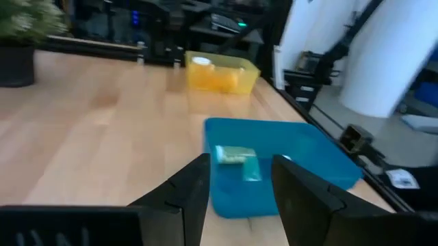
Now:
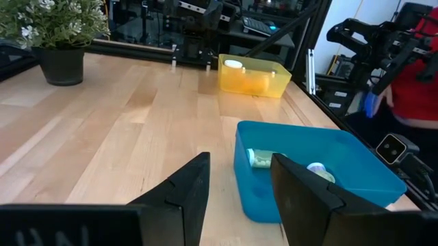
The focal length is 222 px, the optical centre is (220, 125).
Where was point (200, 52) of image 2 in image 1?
[168, 49]
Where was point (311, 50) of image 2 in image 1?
[276, 46]
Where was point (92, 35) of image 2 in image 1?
[44, 32]
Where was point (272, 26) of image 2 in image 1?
[240, 23]
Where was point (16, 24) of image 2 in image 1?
out of view
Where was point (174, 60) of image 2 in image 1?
[140, 58]
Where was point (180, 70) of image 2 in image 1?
[146, 68]
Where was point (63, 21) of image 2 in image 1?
[6, 15]
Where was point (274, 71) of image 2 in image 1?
[243, 67]
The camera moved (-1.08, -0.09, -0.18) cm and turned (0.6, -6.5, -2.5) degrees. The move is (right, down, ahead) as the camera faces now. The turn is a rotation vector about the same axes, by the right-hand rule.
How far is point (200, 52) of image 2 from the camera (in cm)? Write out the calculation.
Match in image 1: (168, 49)
Lens distortion: small
Corrected for the turn = (168, 49) rotated by (-0.6, 6.5, 2.5) degrees = (197, 51)
Disparity in x = 197 - 200 = -3 px, too small to triangulate
Estimated depth ~ 69.3 cm
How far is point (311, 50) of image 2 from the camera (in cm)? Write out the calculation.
Match in image 1: (276, 46)
Lens distortion: small
Corrected for the turn = (276, 46) rotated by (-0.6, 6.5, 2.5) degrees = (307, 49)
Disparity in x = 307 - 311 = -4 px, too small to triangulate
Estimated depth ~ 71.4 cm
